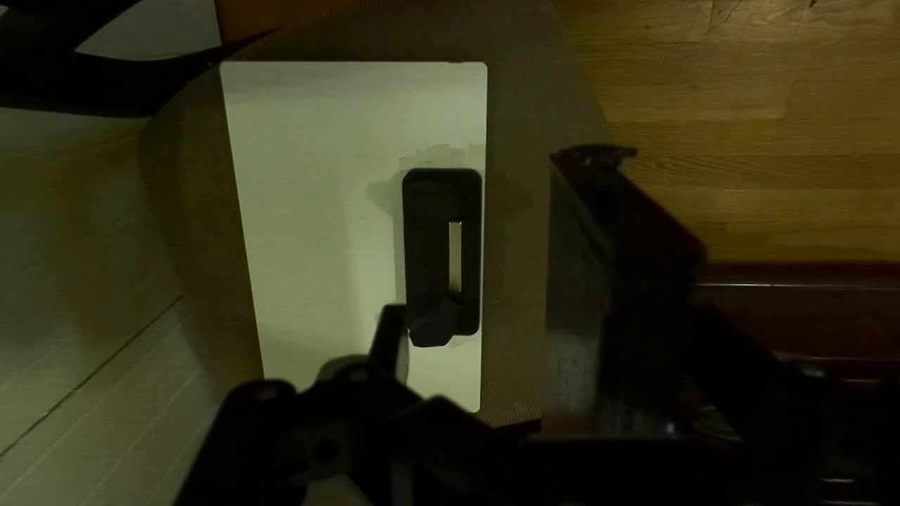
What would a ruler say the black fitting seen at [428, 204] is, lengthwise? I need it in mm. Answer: 134mm
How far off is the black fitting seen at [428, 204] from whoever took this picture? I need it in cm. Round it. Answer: 38cm
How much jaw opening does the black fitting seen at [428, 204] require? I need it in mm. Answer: 60mm
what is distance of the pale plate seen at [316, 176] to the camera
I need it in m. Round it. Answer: 0.40m
